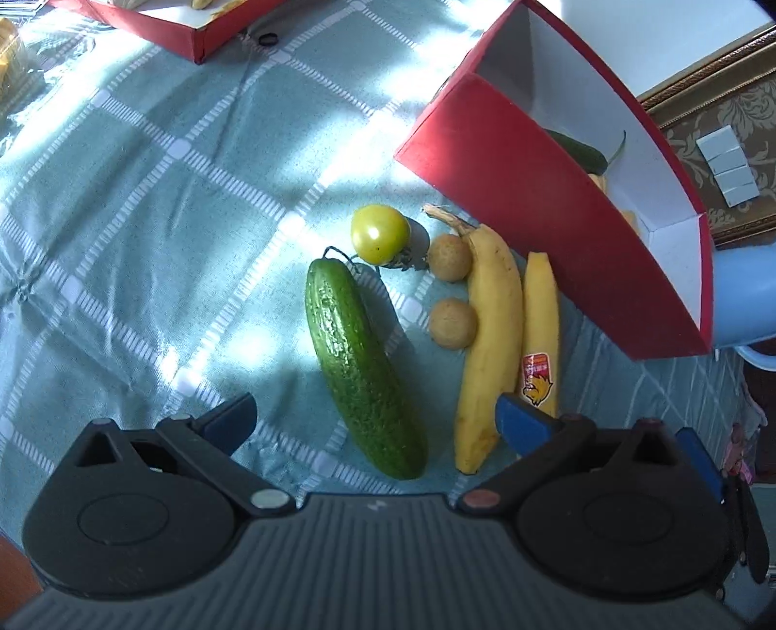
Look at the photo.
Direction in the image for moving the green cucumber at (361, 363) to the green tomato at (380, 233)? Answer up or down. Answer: up
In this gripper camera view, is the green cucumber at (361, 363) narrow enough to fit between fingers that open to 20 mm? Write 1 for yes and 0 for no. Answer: 0
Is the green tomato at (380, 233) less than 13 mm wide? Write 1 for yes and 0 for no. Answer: 0
